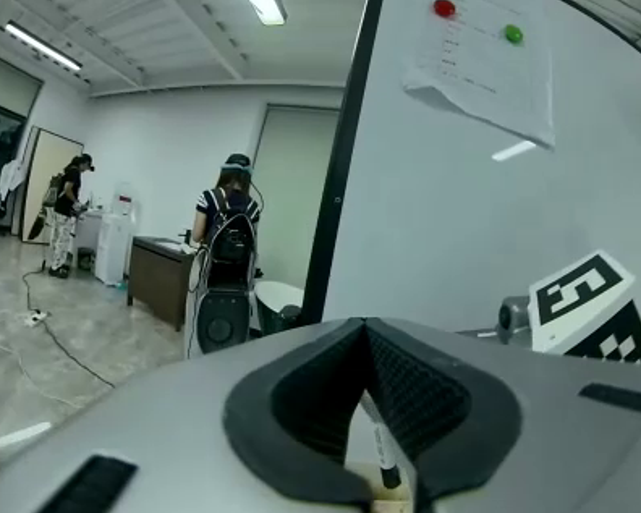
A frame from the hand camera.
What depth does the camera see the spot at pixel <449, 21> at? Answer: 18.6 cm
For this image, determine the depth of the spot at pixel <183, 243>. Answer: 271.9 cm
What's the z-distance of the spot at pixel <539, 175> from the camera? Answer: 19.3 cm
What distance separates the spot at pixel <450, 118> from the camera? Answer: 20.2 cm
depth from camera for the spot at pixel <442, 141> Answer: 20.6 cm
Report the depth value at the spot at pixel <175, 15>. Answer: 152.6 cm
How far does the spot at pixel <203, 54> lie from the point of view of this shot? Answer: 218.9 cm
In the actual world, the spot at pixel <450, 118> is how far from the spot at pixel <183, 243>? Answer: 304.1 cm
